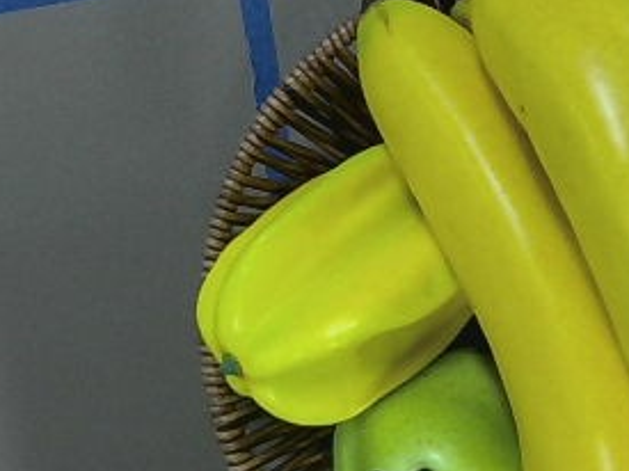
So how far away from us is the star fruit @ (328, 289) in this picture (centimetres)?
29.0 cm, roughly.
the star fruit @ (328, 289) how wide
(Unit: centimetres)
Around 6.9 cm across.
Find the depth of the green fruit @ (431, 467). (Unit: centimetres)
Roughly 28.8 cm.
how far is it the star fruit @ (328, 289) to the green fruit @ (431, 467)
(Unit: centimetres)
The distance is about 5.6 cm.
